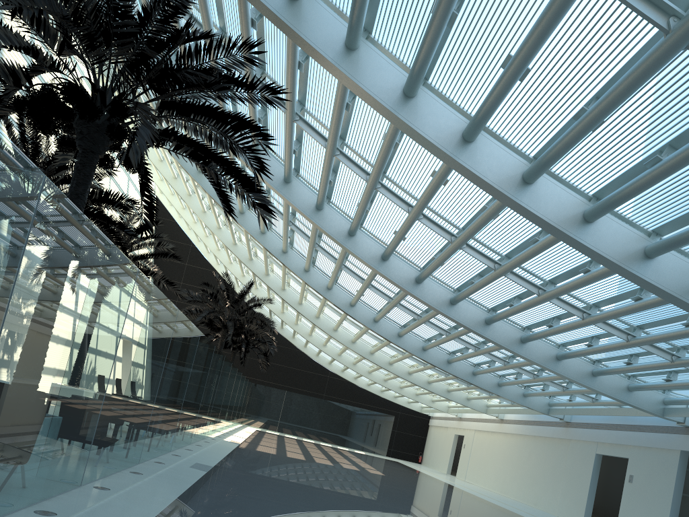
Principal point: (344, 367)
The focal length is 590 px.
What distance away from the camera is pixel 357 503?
37.6 feet

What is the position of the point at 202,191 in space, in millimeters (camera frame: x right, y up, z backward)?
(-5474, 6775, -22565)

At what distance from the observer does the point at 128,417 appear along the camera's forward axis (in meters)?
8.22

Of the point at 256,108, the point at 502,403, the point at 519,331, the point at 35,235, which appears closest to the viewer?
the point at 35,235

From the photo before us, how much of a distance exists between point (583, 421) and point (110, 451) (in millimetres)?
15959

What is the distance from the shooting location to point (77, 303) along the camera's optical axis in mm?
5414

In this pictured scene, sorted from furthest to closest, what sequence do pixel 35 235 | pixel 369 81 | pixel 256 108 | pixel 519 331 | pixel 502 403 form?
1. pixel 502 403
2. pixel 519 331
3. pixel 256 108
4. pixel 369 81
5. pixel 35 235

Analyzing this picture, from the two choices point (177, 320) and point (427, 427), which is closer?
point (177, 320)

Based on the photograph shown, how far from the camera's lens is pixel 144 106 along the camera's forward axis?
695 cm

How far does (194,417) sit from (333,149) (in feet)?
25.2

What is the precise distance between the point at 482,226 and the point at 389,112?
2685 millimetres

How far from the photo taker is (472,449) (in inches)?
1161

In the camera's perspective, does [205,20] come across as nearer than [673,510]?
Yes

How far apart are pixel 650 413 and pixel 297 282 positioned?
524 inches

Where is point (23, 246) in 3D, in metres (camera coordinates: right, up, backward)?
(-2.28, 0.86, -4.17)

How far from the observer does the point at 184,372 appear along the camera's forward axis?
38.7 feet

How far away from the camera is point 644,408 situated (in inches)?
555

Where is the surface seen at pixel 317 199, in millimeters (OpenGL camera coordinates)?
(-590, 3731, -13025)

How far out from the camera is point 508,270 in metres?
10.4

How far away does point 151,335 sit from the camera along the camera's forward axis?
842 cm

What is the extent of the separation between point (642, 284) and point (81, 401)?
715 centimetres

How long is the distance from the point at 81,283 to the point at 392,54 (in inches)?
198
